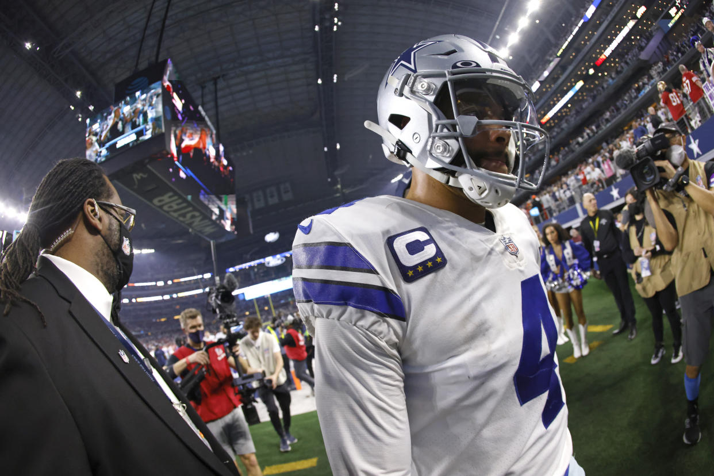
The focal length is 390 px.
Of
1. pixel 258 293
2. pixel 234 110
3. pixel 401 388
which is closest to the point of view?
pixel 401 388

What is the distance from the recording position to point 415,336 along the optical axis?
89 cm

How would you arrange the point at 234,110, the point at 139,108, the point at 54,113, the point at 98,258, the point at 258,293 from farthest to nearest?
the point at 258,293 → the point at 234,110 → the point at 54,113 → the point at 139,108 → the point at 98,258

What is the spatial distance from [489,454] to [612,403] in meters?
3.33

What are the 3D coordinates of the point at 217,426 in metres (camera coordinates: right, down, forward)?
(-1.24, 1.67, 3.46)

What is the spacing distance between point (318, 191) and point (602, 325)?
78.1ft

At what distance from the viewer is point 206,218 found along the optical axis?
12359 millimetres

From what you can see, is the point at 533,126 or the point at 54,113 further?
the point at 54,113

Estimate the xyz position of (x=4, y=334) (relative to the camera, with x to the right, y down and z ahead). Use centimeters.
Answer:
(-75, 21, 84)

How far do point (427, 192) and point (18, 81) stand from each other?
1596 cm

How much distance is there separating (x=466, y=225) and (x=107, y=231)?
1281mm

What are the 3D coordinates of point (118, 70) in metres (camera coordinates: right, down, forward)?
(-8.43, -5.91, 13.85)

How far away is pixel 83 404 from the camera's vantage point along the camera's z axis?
3.05ft

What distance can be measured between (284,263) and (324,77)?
18944 mm

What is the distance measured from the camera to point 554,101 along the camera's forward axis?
68.8 ft

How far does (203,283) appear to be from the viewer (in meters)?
32.2

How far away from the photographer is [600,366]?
432 cm

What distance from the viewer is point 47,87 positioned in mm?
12859

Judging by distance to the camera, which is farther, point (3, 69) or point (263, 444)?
point (3, 69)

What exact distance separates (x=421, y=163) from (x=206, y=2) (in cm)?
1449

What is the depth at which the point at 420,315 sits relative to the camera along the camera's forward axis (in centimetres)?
90

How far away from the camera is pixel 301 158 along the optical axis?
23938mm

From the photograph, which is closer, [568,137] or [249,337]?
[249,337]
